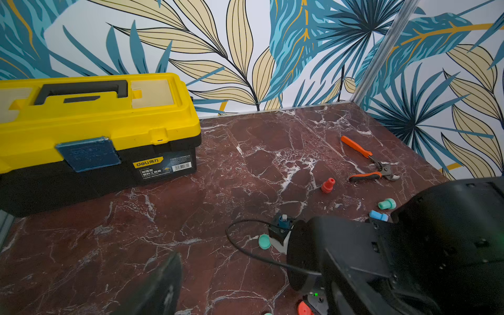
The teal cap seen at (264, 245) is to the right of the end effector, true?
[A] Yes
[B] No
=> A
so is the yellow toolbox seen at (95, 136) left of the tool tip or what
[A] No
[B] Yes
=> B
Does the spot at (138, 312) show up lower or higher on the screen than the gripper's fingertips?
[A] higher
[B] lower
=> B
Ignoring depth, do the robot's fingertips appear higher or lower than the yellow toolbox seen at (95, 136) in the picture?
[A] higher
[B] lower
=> B
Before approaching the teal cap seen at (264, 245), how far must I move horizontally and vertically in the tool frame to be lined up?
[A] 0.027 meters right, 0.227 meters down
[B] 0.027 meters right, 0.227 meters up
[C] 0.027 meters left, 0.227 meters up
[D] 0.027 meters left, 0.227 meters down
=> A
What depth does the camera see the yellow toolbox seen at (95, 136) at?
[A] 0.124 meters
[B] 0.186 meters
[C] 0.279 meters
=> C
